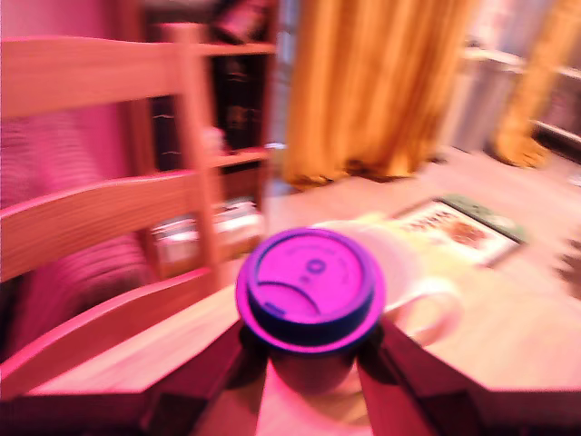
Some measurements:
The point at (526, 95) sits 219 centimetres from the camera.
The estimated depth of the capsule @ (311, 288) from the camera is 9 centimetres.
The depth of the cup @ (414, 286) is 22 centimetres.
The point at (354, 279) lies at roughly 9 centimetres from the camera.
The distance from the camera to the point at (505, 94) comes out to 226 centimetres.
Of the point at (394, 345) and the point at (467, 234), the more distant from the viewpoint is the point at (467, 234).
